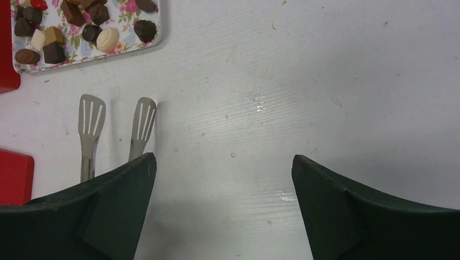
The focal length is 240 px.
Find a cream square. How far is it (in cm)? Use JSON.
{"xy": [37, 41], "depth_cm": 36.9}
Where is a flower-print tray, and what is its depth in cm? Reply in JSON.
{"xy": [82, 51], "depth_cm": 36.2}
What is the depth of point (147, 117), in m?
0.32
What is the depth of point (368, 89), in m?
0.23
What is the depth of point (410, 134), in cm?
22.3
